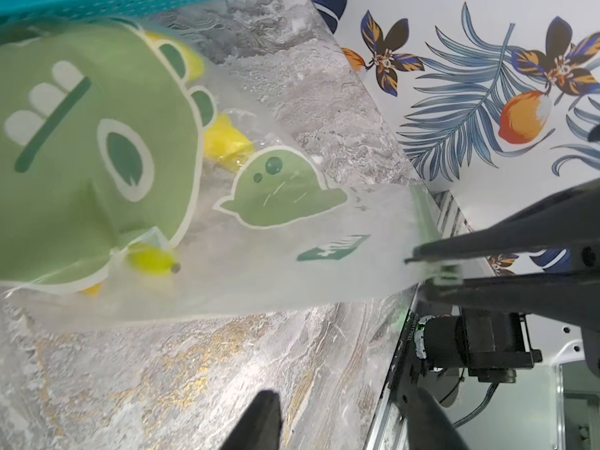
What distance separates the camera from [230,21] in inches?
15.79

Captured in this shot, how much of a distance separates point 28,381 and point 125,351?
50 mm

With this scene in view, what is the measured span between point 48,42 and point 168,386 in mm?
215

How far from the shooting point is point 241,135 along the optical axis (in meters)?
0.323

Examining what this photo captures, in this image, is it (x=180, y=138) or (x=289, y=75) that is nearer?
(x=180, y=138)

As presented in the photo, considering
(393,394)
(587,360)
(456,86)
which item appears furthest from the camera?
(456,86)

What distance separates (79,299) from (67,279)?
56mm

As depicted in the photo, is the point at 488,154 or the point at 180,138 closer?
the point at 180,138

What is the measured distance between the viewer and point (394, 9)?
53.2 centimetres

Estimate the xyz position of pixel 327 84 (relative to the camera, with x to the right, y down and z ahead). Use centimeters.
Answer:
(4.3, -19.2, 48.9)

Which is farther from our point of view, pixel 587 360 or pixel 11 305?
pixel 11 305

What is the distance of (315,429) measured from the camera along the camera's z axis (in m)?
0.337

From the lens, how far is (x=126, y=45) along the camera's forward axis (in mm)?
205

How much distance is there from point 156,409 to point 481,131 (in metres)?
0.586

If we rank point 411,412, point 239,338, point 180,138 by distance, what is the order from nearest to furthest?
1. point 411,412
2. point 180,138
3. point 239,338

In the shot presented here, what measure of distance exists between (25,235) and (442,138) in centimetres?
60.2

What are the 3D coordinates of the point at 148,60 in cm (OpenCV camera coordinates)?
(-8.7, -9.1, 21.2)

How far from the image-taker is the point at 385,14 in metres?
0.544

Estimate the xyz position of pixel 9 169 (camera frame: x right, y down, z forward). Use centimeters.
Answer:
(-13.0, -2.4, 17.4)

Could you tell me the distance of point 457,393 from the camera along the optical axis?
475 mm

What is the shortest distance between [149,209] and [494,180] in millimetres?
594

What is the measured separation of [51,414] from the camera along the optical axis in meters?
0.229

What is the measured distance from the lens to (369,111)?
0.541 meters
